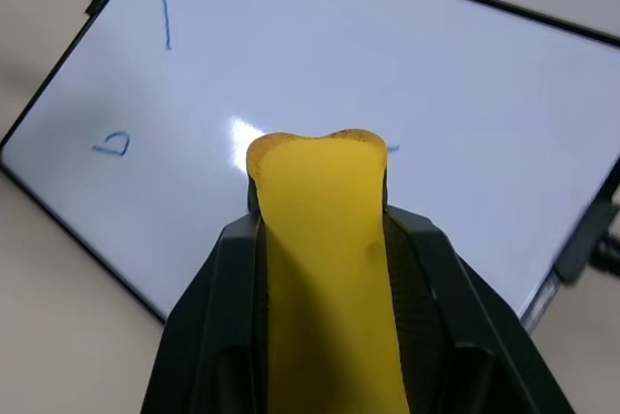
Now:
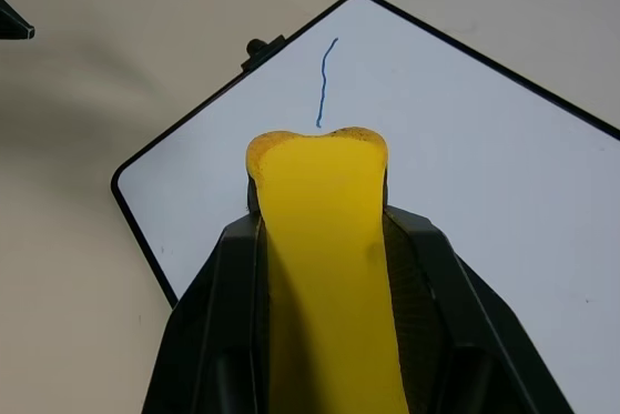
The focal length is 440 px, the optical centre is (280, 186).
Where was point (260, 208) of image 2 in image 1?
on the gripper
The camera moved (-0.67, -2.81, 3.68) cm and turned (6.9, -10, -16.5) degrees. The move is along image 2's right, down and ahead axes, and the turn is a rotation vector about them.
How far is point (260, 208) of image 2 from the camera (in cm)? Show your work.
Same point in image 1: it moves with the camera, so can't triangulate
Depth ≈ 9.9 cm
